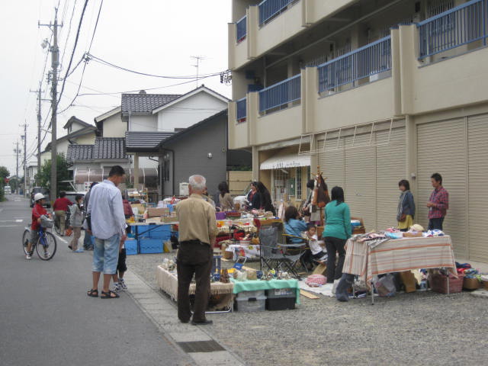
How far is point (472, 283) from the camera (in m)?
9.852
